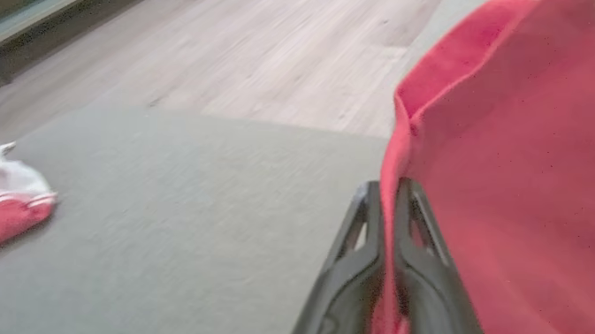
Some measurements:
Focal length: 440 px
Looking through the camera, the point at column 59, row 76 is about 1.770 metres away.
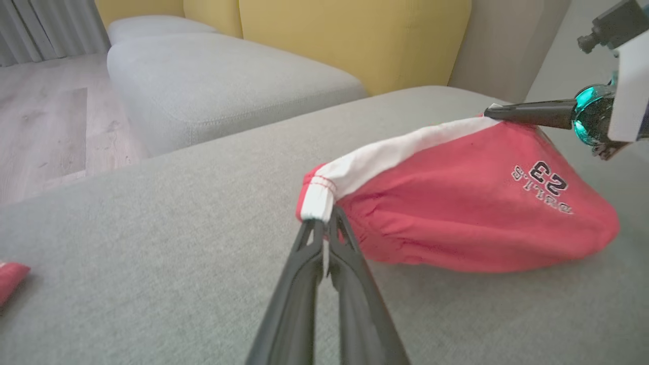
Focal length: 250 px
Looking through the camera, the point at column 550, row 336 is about 0.160 metres away.
